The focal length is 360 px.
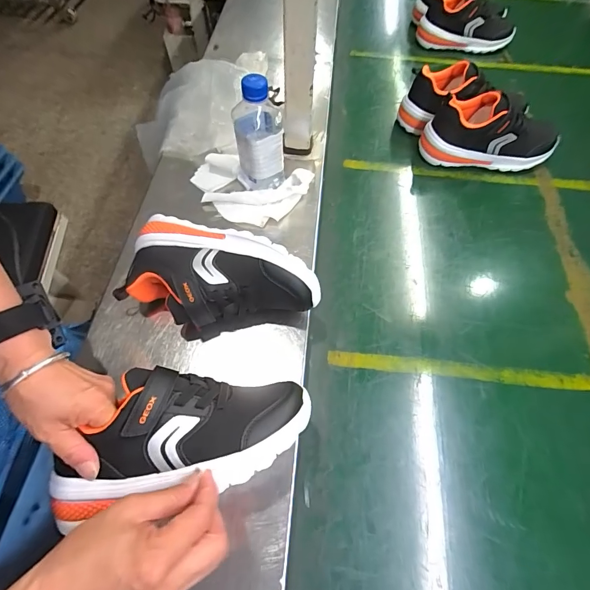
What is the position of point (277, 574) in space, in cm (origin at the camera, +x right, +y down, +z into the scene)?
(-1.5, 25.3, 34.1)

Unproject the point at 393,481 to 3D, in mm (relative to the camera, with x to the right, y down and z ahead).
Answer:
(107, 200, 397)

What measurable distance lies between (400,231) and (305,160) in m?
0.19

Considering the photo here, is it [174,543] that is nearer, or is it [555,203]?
[174,543]

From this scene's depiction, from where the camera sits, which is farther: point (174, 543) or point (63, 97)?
point (63, 97)

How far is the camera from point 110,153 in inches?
62.15

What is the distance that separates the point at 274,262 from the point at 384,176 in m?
0.32

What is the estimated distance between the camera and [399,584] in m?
0.36

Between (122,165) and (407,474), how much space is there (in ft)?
5.38

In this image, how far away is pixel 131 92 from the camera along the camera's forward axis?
5.848 feet

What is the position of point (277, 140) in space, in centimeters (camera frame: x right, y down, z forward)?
(-2.2, -20.8, 48.1)

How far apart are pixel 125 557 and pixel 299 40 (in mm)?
533

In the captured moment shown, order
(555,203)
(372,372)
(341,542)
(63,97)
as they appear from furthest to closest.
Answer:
(63,97), (555,203), (372,372), (341,542)

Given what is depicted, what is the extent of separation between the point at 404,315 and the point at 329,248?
0.15 meters

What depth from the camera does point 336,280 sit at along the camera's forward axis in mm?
513

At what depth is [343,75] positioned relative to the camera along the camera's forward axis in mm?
734

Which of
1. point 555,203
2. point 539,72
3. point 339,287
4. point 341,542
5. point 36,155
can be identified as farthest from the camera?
point 36,155

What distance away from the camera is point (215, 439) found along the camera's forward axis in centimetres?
31.3

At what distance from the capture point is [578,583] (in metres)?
0.35

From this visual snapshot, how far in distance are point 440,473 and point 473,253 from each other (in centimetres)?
31.2

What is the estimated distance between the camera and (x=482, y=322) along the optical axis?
48.0 cm

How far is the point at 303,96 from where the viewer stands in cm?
50.8
